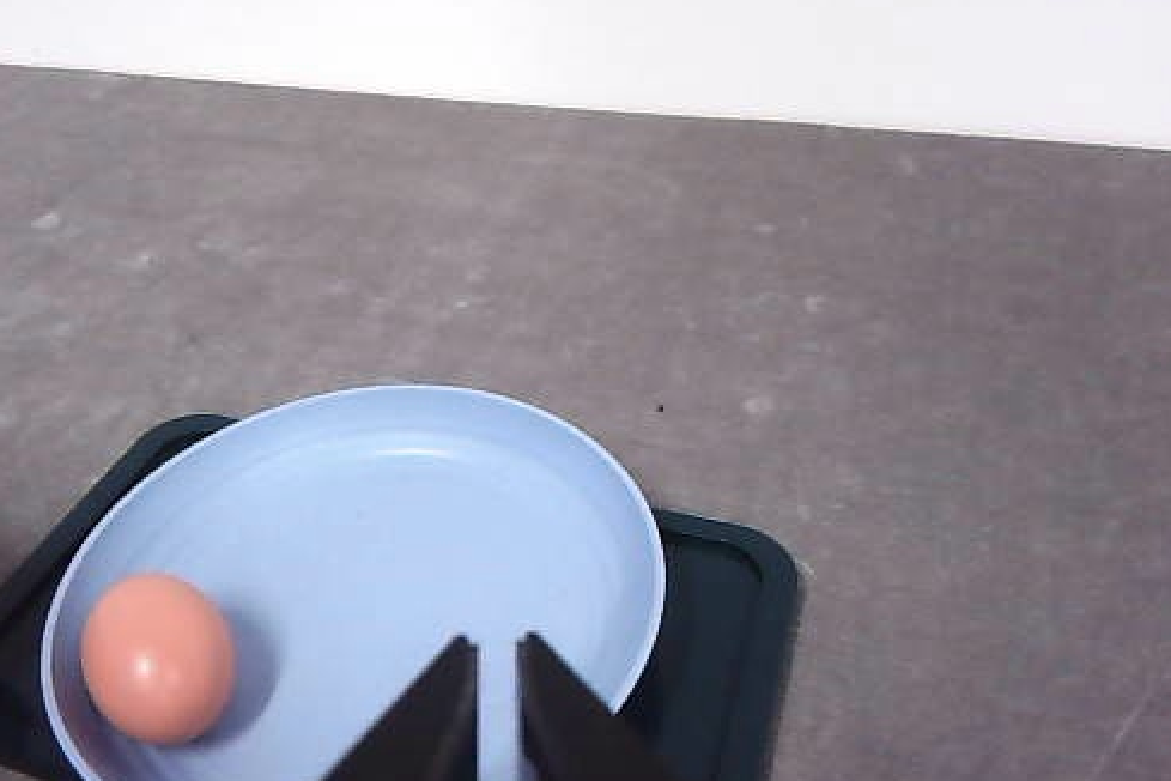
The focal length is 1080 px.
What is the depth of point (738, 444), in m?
0.442
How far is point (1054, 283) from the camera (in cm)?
51.9
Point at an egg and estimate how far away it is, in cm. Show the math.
Pixel: (161, 662)
Opposite edges: (156, 573), (156, 743)
Size in pixels = 743 - 573 = 170 px
Actual size: about 5.1 cm
Depth = focal length * actual size / size in pixels = 1080 * 5.1 / 170 = 32.4 cm
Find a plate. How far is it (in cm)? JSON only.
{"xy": [372, 523], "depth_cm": 40.2}
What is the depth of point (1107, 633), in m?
0.360
